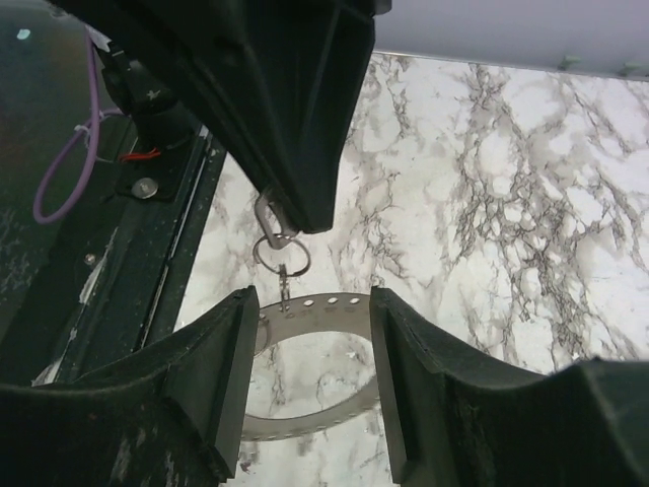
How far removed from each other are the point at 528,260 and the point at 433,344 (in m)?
0.41

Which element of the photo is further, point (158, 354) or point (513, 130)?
point (513, 130)

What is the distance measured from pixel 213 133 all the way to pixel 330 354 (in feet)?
0.95

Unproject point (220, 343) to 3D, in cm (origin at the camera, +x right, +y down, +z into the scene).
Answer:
(-2.8, 2.5, 10.2)

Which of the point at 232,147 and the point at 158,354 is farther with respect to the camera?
the point at 232,147

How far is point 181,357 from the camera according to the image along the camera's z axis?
0.08m

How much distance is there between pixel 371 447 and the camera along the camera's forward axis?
342 millimetres

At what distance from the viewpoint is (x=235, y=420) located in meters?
0.12

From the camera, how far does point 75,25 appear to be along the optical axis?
62.5 centimetres

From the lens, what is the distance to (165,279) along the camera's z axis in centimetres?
42.0

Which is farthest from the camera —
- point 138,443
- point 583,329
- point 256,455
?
point 583,329

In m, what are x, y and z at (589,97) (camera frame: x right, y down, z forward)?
(0.398, -0.225, 0.596)

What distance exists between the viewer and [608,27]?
2.037 ft

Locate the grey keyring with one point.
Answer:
(325,300)

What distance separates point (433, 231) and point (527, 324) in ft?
0.46

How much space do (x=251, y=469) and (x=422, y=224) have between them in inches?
12.01

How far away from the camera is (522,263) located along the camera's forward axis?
443mm

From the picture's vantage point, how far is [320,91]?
14.4 centimetres
